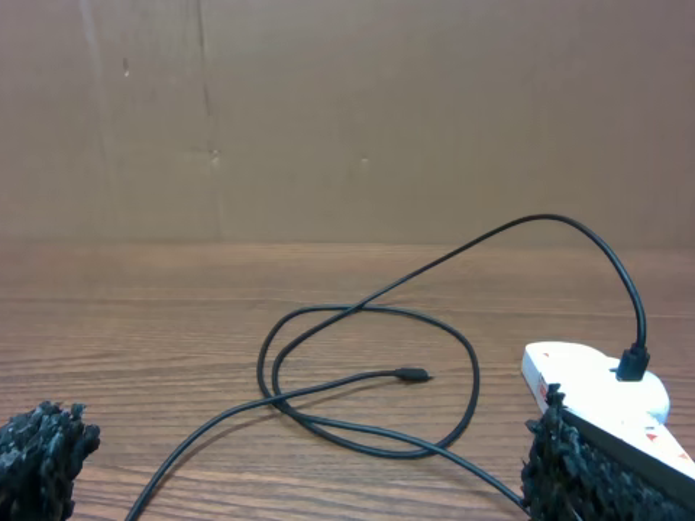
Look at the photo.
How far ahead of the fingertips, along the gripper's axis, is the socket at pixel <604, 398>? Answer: 15.3 centimeters ahead.
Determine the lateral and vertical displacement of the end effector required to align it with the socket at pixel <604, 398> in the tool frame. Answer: Move the gripper 17.9 centimeters to the right and 12.5 centimeters down.
